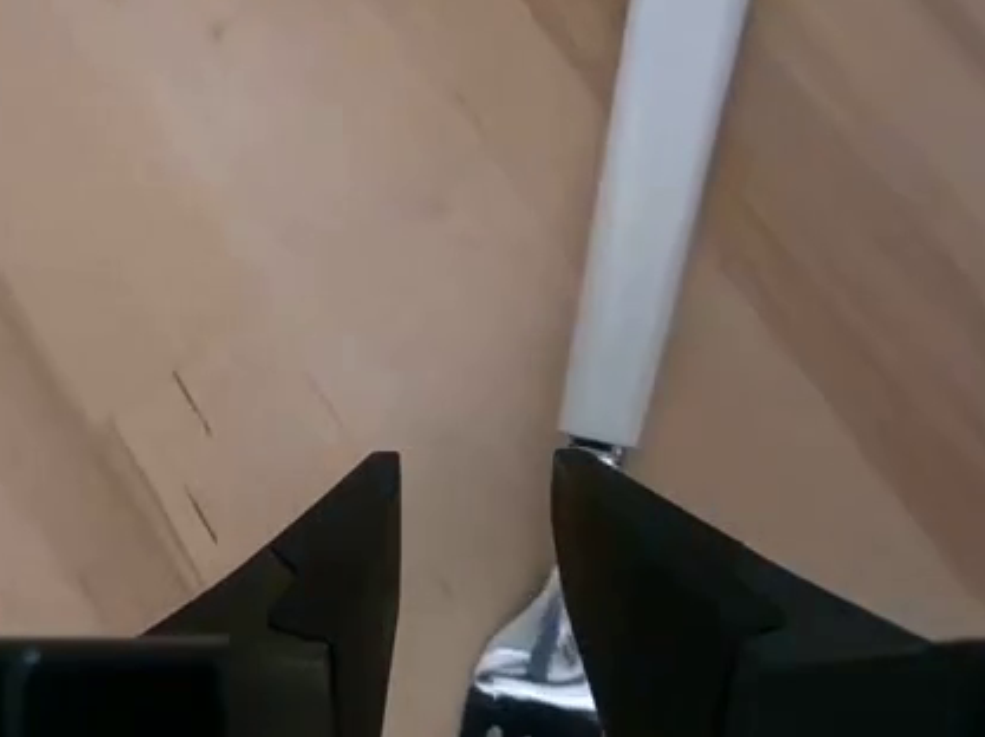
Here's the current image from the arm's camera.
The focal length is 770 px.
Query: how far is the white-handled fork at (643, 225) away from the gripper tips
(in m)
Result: 0.049
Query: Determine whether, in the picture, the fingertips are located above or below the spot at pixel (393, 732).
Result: above
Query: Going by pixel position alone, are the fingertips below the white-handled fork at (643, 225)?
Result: yes
